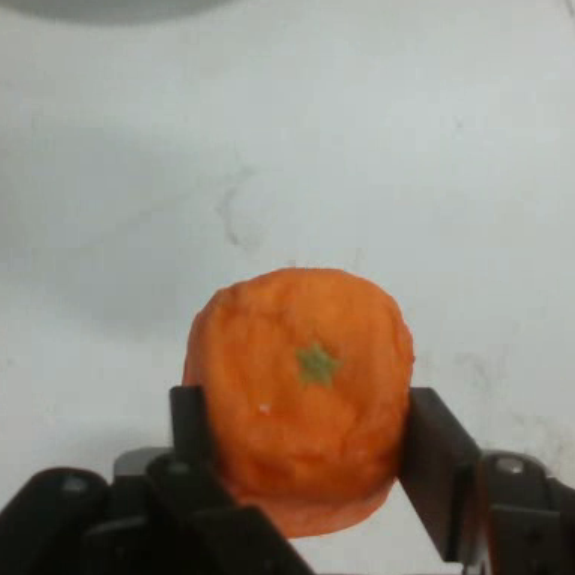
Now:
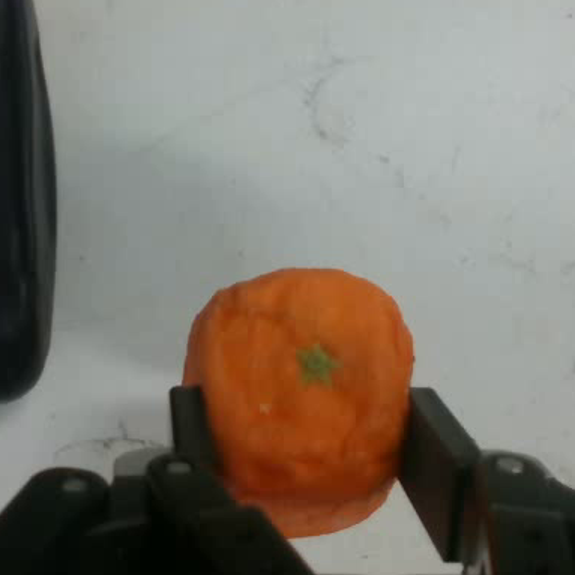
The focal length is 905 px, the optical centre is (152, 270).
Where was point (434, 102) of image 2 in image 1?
[335, 209]
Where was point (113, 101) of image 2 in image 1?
[38, 213]
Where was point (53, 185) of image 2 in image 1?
out of view
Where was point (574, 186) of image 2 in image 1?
[464, 285]
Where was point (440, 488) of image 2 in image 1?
on the gripper
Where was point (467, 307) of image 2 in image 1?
hidden
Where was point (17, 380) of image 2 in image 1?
out of view
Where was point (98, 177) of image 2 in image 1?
[24, 286]
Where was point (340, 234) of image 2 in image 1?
hidden
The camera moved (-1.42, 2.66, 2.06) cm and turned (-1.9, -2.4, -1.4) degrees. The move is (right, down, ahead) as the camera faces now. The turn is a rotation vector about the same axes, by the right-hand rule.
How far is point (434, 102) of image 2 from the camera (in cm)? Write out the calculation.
In image 1: (335, 209)
Lens distortion: small
With the camera's turn undone = (335, 209) rotated by (1.9, 2.4, 1.4) degrees = (377, 183)
Parallax in y = 183 − 102 = 81 px
Pixels from centre = 183 − 270 = -87 px
Depth = (focal length × move down − pixels from centre × move ahead) / parallax = (905 × 2.66 − (-87) × 2.06) / 81 = (2407.3 − (-179.22)) / 81 = 2586.52 / 81 = 31.9 cm
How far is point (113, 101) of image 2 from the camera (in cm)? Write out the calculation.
In image 1: (38, 213)
Lens distortion: small
With the camera's turn undone = (38, 213) rotated by (1.9, 2.4, 1.4) degrees = (78, 181)
Parallax in y = 181 − 101 = 80 px
Pixels from centre = 181 − 270 = -89 px
Depth = (focal length × move down − pixels from centre × move ahead) / parallax = (905 × 2.66 − (-89) × 2.06) / 80 = (2407.3 − (-183.34)) / 80 = 2590.64 / 80 = 32.4 cm
